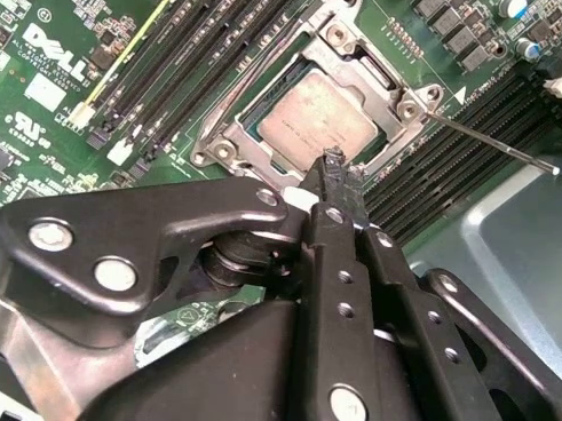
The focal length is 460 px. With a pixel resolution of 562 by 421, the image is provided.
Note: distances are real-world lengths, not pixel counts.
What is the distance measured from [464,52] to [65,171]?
0.609ft

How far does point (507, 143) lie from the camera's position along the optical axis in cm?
21.1

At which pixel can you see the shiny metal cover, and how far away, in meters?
(237,144), 0.202 meters

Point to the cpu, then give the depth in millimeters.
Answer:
[317,125], 196 millimeters

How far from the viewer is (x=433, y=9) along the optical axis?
174 millimetres

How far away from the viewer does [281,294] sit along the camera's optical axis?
11.3 centimetres

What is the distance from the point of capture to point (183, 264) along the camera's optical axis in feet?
0.33

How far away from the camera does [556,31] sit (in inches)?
7.29

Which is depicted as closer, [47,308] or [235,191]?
[47,308]

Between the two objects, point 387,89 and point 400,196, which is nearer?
point 387,89

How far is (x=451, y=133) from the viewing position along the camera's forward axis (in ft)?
0.68

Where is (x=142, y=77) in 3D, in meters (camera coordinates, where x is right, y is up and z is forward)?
(-0.057, 0.055, 0.188)

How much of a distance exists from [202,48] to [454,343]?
147 millimetres

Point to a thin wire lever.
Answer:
(495,142)

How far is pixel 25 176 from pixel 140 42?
8.7cm

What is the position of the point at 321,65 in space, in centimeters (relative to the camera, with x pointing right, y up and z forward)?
(1.6, 5.9, 18.3)

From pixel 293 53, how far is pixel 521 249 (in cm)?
13.3

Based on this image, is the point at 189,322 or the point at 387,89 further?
the point at 189,322

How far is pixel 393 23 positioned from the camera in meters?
0.18

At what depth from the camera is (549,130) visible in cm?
20.8
